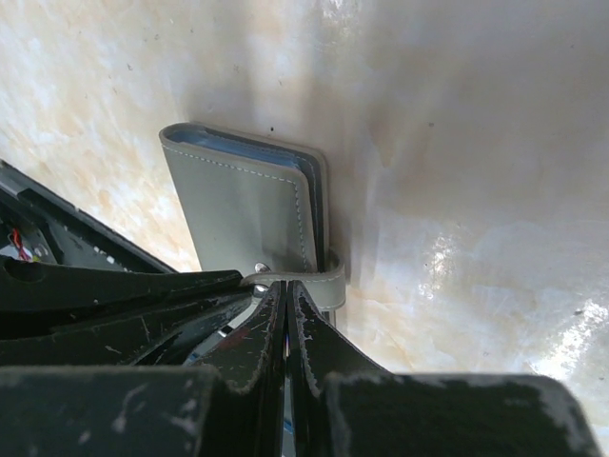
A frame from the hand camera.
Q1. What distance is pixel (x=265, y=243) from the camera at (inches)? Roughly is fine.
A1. 7 in

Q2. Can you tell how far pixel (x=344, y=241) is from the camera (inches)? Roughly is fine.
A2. 6 in

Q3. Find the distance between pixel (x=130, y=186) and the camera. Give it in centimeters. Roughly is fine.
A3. 24 cm

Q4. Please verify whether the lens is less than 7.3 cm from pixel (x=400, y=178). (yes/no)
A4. no

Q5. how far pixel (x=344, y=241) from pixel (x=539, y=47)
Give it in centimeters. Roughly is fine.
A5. 9 cm

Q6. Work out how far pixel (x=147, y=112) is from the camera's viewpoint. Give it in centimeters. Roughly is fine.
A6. 19 cm

